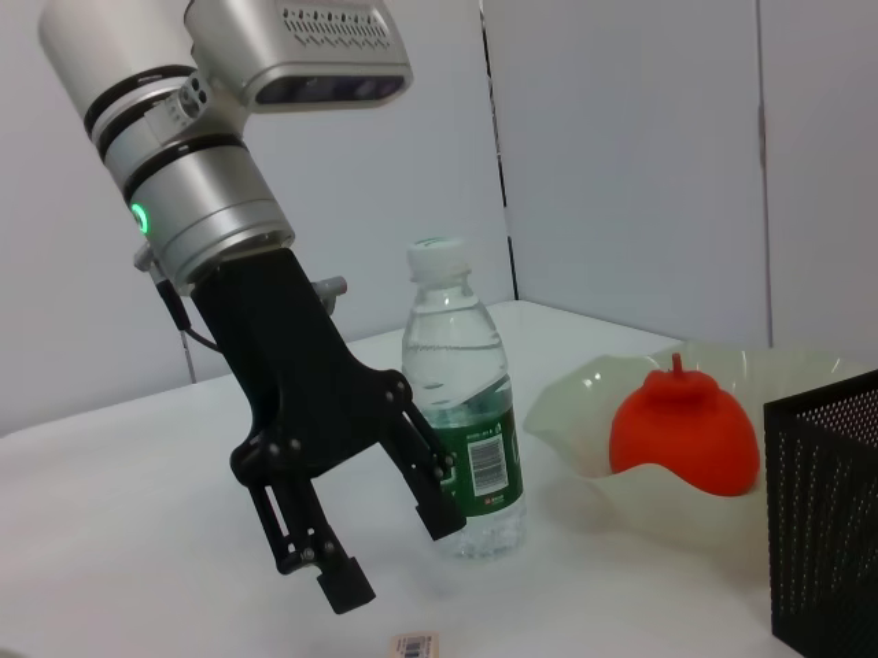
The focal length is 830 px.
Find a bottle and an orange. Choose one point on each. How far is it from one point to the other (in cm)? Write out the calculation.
Bottle: pixel (458, 411), depth ~ 43.9 cm
Orange: pixel (683, 432), depth ~ 48.1 cm
Difference in the image plane ~ 13.1 cm
Depth difference = 48.1 - 43.9 = 4.2 cm
Straight-line distance = sqrt(difference in the image plane**2 + depth difference**2) = sqrt(13.1**2 + 4.2**2) = 13.8 cm
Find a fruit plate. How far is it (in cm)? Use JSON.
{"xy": [575, 411], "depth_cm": 55.0}
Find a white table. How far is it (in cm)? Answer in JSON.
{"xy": [124, 549], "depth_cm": 53.8}
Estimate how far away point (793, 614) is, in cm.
35.4
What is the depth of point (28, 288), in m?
0.812
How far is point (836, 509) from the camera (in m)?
0.317
